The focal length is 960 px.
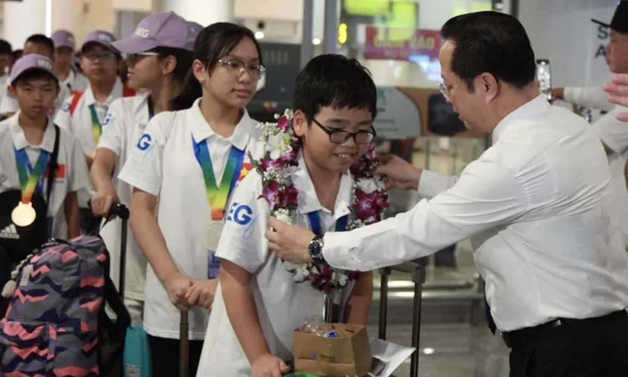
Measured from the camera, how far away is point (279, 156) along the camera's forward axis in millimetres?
2820

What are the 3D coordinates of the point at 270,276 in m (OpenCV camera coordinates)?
(-0.13, 0.26, 2.81)

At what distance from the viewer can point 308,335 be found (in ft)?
8.21

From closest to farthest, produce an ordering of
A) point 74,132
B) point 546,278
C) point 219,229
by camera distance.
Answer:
point 546,278
point 219,229
point 74,132

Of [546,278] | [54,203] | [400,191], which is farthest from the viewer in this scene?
[400,191]

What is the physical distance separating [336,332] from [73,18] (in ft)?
48.8

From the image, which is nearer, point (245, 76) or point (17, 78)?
point (245, 76)

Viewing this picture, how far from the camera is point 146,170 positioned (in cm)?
342

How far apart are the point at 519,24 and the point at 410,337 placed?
431 centimetres

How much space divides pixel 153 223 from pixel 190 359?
52 centimetres

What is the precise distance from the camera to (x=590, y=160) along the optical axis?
101 inches

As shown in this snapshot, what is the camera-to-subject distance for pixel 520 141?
2514 mm

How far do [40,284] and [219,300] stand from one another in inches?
35.2

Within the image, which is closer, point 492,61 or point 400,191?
point 492,61

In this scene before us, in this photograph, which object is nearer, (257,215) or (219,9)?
(257,215)

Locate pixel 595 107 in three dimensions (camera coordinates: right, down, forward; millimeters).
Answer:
(1625, -470, 5531)

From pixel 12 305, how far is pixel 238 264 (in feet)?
4.02

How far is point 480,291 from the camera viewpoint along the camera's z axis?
7.31 m

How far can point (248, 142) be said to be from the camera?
3.46 m

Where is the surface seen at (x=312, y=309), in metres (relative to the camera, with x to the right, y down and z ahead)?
(0.00, 0.36, 2.83)

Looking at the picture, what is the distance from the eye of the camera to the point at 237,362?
9.19 ft

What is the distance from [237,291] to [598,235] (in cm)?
100

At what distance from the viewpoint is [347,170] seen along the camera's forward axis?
295 centimetres
